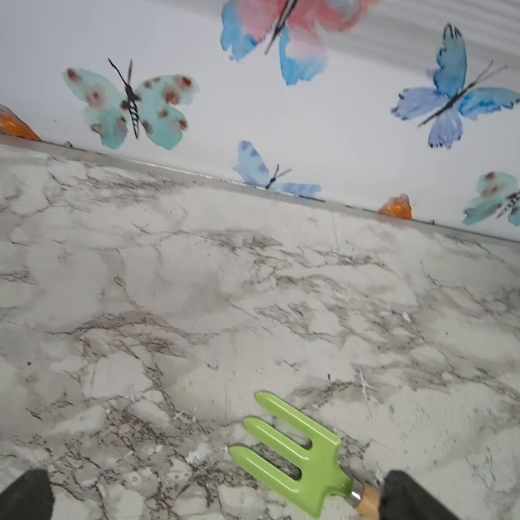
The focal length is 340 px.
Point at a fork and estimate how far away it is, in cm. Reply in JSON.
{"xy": [297, 460], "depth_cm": 29.8}
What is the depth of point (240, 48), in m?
0.344
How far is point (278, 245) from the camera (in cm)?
42.0
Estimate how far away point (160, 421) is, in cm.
29.6
